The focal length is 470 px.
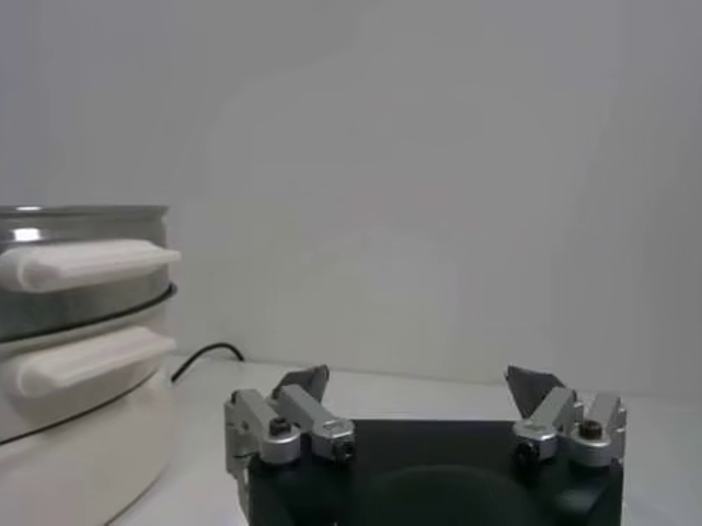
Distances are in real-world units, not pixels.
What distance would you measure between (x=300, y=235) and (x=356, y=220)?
0.080 meters

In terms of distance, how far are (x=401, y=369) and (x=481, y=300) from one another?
0.455 ft

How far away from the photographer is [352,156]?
58.3 cm

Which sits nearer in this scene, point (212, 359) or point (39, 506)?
point (39, 506)

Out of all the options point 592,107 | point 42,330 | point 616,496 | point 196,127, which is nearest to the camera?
point 616,496

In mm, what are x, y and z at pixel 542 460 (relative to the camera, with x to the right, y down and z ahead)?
(59, 62, 139)

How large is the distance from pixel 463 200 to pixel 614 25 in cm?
23.5

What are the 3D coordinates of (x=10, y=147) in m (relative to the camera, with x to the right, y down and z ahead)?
(-0.530, -0.180, 0.785)

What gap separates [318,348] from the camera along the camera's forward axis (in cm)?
63.7

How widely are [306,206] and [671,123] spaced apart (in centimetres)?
42.4

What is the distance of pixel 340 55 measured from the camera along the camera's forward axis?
574 millimetres

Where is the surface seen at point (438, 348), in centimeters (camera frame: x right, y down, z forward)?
(10.9, 10.6, 57.6)

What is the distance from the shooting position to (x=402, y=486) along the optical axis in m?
0.129

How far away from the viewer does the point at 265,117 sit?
24.49 inches

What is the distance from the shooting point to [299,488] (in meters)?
0.131

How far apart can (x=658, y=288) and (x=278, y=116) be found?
1.631ft

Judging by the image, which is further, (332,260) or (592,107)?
(332,260)

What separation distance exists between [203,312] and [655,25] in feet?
2.147

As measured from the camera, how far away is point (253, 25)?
0.614 m

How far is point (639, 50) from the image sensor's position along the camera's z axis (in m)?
0.447

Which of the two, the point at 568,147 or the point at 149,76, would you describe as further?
the point at 149,76

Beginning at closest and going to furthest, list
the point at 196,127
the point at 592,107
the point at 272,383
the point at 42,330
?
the point at 42,330, the point at 592,107, the point at 272,383, the point at 196,127

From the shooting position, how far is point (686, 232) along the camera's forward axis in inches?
17.98
